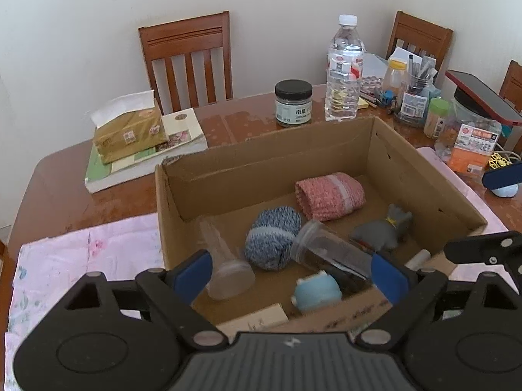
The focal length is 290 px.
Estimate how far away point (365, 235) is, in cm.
31.1
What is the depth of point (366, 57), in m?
1.22
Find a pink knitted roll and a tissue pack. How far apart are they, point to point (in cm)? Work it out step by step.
Pink knitted roll: at (330, 194), depth ≈ 36.3 cm
Tissue pack: at (129, 128), depth ≈ 41.8 cm
Offset across the image ≈ 34.1 cm
Depth offset = 41.8 − 36.3 = 5.5 cm
Total distance = √(offset across the image² + depth offset²) = √(34.1² + 5.5²) = 34.5 cm
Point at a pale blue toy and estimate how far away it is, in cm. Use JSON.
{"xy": [318, 291], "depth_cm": 25.4}
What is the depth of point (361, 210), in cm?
38.6
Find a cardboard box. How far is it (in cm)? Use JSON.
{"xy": [265, 163], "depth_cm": 36.0}
